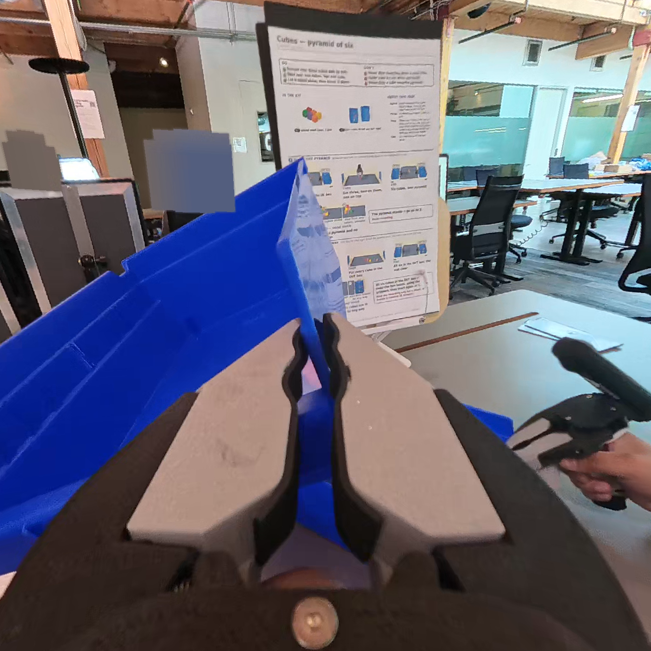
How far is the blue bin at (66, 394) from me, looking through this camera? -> 24.4 centimeters or so.
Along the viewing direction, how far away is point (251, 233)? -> Close to 35.9 centimeters.
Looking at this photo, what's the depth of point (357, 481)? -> I'd estimate 7.1 centimeters.
